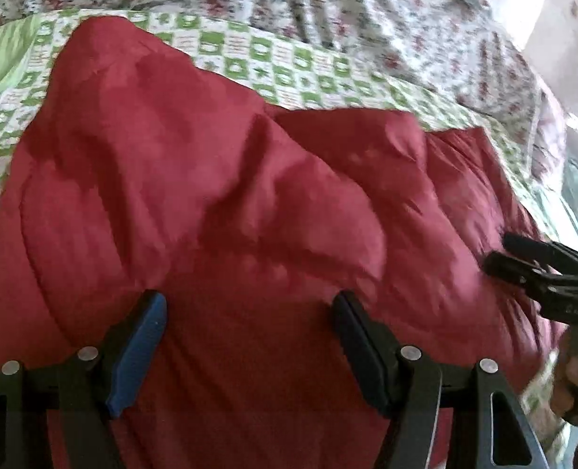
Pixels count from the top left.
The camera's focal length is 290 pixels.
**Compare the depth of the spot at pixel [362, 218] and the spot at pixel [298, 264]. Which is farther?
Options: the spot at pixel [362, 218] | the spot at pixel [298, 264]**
the spot at pixel [362, 218]

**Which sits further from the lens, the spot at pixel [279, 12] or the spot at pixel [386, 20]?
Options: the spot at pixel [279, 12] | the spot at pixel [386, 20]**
the spot at pixel [386, 20]

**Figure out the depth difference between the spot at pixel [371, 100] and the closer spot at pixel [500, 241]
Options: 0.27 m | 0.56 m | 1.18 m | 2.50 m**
0.27 m

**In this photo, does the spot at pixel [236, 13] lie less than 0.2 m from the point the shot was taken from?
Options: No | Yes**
No

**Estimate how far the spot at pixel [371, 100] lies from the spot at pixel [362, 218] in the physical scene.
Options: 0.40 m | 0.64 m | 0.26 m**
0.40 m

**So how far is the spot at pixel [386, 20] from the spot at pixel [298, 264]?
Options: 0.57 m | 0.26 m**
0.57 m

